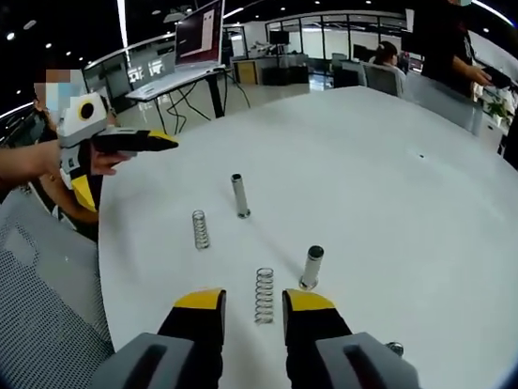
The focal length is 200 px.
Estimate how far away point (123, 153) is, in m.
0.245
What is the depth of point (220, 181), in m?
0.306
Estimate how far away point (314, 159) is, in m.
0.329
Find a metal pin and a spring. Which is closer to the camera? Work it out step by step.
Metal pin: at (243, 210), depth ≈ 23.9 cm
Spring: at (264, 287), depth ≈ 17.1 cm
Compare the depths: 17.1 < 23.9
Closer: spring
